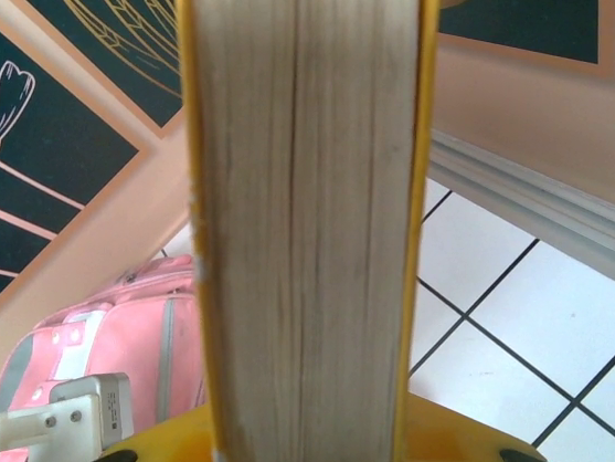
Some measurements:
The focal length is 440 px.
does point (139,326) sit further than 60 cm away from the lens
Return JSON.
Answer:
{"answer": false}
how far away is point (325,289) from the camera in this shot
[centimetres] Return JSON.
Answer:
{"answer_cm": 5.0}
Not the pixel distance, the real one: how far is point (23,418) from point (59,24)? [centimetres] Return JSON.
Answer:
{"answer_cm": 43.1}
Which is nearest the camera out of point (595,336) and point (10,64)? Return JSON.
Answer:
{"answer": "point (595,336)"}
